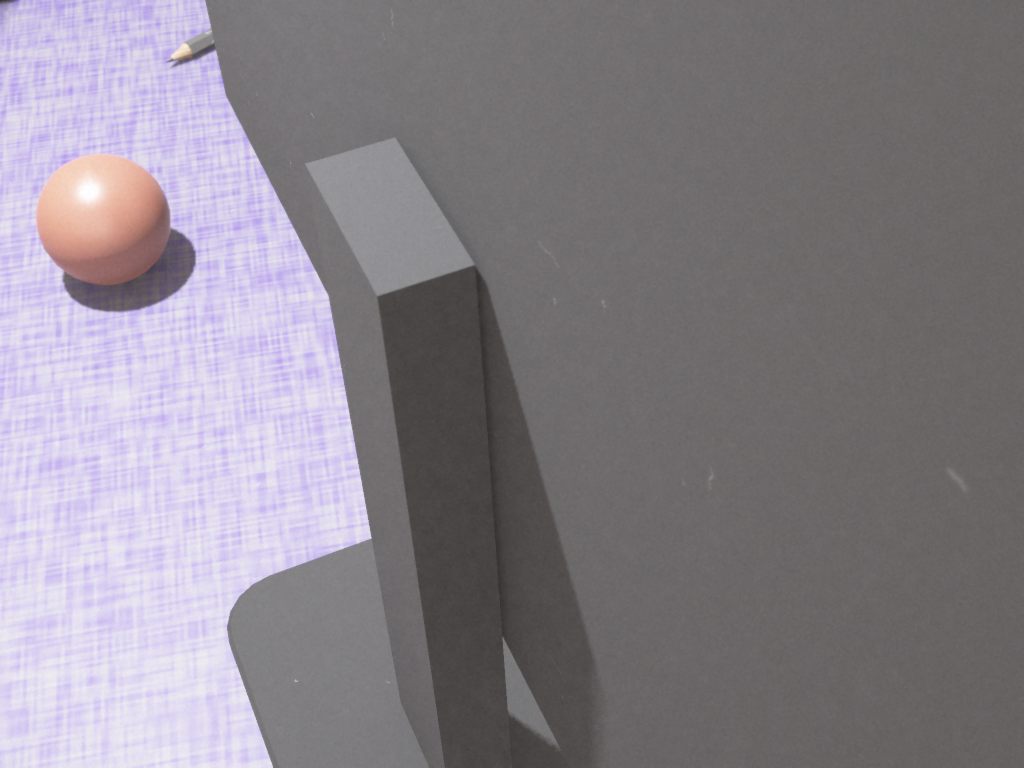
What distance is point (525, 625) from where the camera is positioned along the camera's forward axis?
435 millimetres

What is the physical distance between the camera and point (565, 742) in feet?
1.430

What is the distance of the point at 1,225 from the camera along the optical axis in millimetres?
797

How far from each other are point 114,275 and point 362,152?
38.9 cm

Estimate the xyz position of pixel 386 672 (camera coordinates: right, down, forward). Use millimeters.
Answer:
(-51, 116, 584)

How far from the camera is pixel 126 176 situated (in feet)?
2.377

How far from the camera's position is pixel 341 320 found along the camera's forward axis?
404 mm

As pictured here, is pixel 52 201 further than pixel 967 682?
Yes

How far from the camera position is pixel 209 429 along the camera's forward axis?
69.0 cm

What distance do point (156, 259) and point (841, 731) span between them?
0.579 metres

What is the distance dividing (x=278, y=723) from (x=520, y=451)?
248 millimetres

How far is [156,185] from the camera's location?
740 millimetres

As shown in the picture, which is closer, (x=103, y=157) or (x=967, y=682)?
(x=967, y=682)

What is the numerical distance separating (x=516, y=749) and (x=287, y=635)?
0.109 m

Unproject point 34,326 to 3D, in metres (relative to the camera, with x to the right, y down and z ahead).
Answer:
(-0.244, -0.029, 0.742)

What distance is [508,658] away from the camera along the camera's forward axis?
587 millimetres

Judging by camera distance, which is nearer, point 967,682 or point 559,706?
point 967,682

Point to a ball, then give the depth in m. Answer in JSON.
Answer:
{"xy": [103, 219], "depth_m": 0.714}
